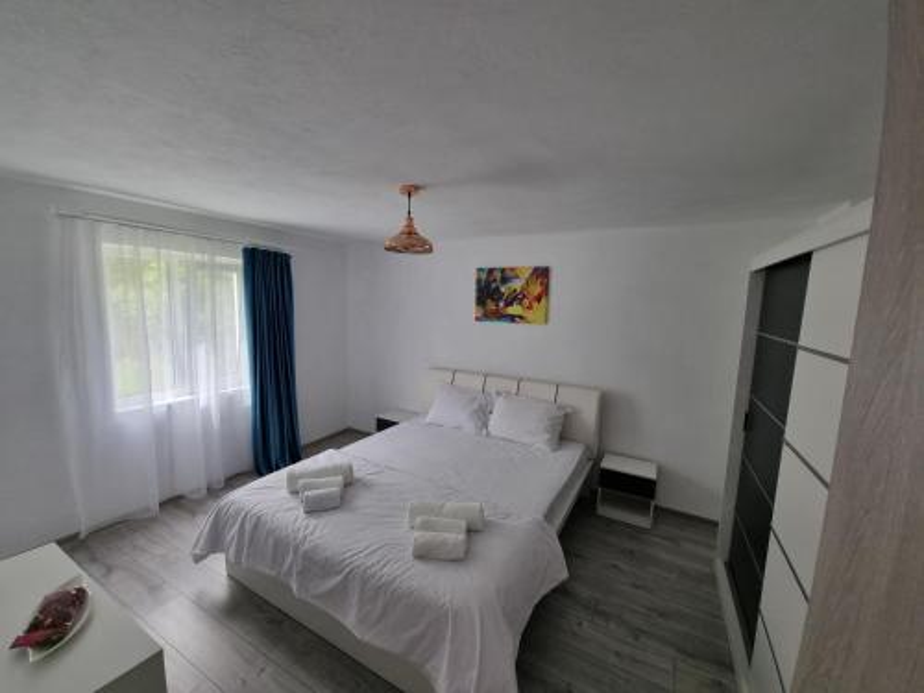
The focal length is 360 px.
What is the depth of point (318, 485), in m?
2.08
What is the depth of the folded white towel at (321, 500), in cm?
194.5
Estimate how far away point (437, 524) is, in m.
1.76
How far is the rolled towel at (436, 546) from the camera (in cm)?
160.4
